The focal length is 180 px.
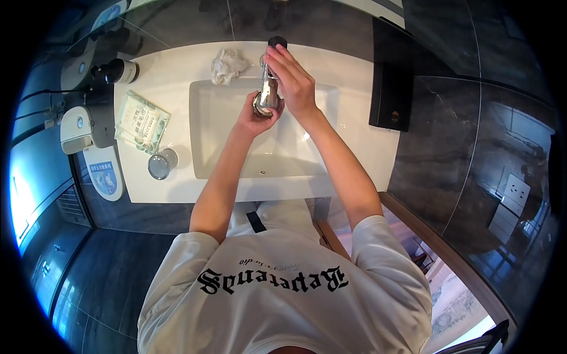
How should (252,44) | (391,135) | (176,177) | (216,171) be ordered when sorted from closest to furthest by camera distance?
(216,171)
(252,44)
(176,177)
(391,135)

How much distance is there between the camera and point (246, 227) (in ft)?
1.69

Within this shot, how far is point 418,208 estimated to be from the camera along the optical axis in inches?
21.64

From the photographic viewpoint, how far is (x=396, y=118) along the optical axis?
22.20 inches

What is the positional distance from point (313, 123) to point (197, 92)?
400mm

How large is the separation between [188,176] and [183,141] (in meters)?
0.12

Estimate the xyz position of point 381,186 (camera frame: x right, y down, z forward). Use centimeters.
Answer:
(43.1, 4.8, 74.6)

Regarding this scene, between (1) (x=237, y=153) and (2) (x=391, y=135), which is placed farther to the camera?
(2) (x=391, y=135)

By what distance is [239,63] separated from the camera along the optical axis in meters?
0.41

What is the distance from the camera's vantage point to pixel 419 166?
555mm

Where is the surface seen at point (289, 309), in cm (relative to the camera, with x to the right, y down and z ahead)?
(0.3, 17.7, 19.2)

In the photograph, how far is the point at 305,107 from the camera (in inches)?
13.82

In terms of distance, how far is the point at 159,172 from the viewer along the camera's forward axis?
433mm

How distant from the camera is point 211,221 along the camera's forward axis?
1.119ft

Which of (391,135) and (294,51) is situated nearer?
(294,51)

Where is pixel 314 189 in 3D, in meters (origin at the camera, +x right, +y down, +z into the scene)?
(0.098, 0.049, 0.654)

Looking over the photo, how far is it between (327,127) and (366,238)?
0.25m

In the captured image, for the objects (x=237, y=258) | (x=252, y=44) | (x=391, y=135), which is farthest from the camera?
(x=391, y=135)

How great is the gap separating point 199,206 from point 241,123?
0.22m

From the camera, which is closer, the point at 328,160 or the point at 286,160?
the point at 328,160

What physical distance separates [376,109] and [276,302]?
24.53 inches

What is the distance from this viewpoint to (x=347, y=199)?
1.254ft

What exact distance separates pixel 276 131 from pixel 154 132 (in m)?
0.45
